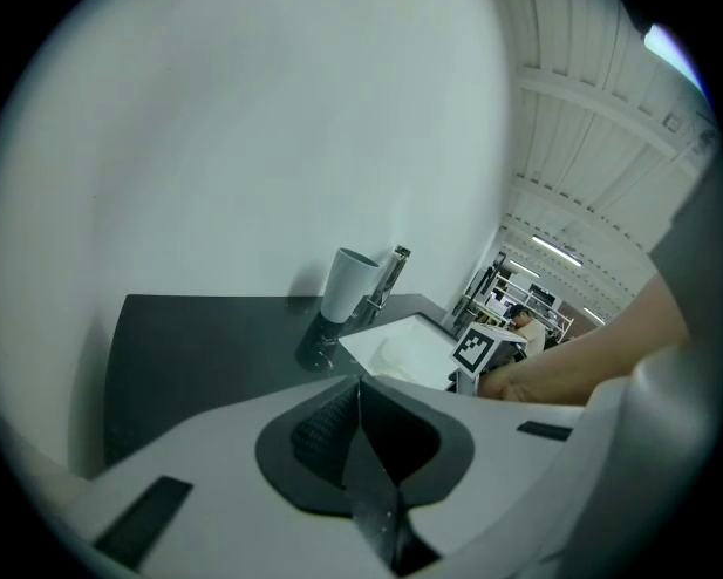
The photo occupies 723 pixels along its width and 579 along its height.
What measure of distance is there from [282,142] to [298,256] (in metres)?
0.20

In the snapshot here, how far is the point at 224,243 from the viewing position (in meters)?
0.22

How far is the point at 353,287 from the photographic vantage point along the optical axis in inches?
13.07

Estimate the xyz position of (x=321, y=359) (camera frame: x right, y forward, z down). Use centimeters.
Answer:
(-6.7, 28.3, 11.8)

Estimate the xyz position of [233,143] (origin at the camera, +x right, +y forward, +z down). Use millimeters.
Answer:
(-161, 155, -185)

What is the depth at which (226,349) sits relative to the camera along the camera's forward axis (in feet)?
0.65

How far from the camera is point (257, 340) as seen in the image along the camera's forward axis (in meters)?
0.24

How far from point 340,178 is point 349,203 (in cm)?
6.0

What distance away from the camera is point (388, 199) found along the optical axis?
0.43 meters

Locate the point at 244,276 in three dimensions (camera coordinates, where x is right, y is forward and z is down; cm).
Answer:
(-20.7, 27.9, -2.4)

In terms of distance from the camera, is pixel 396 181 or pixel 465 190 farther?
pixel 465 190

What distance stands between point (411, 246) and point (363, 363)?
0.51 meters

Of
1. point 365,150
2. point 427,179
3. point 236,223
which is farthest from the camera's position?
point 427,179

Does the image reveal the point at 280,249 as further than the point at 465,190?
No

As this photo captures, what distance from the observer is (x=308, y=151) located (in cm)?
23.1

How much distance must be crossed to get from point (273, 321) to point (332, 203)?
250 millimetres

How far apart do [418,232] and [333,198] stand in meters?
0.44

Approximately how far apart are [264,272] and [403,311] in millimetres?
530

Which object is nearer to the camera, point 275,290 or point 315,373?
point 315,373

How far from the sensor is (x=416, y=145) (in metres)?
0.38

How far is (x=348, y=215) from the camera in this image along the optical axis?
1.208 ft

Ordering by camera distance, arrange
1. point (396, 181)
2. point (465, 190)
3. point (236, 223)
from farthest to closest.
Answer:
point (465, 190) > point (396, 181) > point (236, 223)

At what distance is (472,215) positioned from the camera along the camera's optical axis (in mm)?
1106
